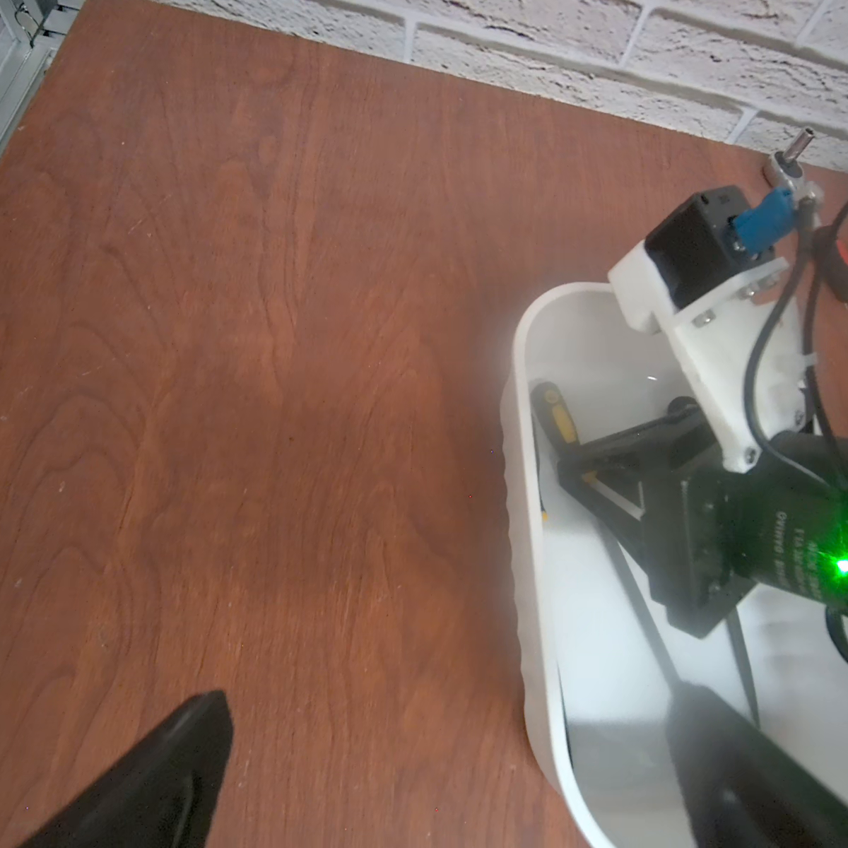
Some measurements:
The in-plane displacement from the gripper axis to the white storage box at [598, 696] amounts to 7.2 cm right and 13.7 cm down.
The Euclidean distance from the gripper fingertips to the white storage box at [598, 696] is 18.3 cm.
